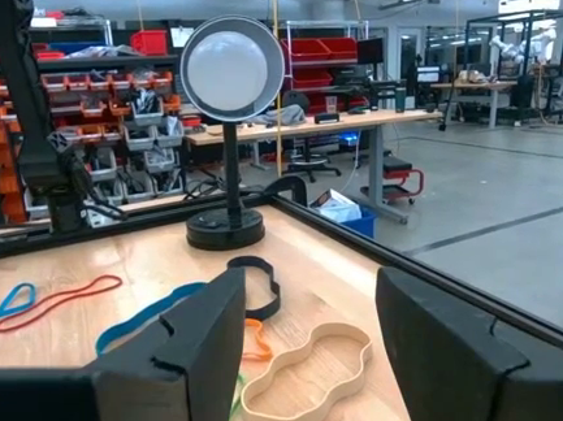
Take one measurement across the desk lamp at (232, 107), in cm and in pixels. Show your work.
Physical span ≈ 31.7 cm
Opposite edges: (232, 16), (232, 248)
Span in pixels = 248 − 16 = 232 px
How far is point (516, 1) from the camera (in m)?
5.15
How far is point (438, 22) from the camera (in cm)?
525.5
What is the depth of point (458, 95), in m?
5.42
